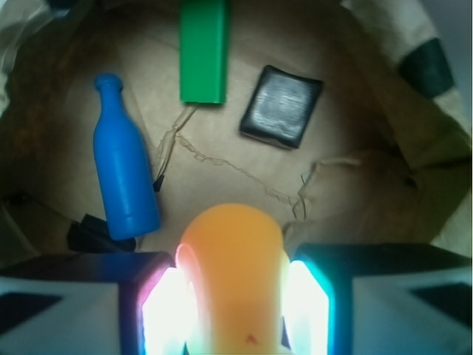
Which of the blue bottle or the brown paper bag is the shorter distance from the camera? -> the blue bottle
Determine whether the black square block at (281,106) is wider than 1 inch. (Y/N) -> Y
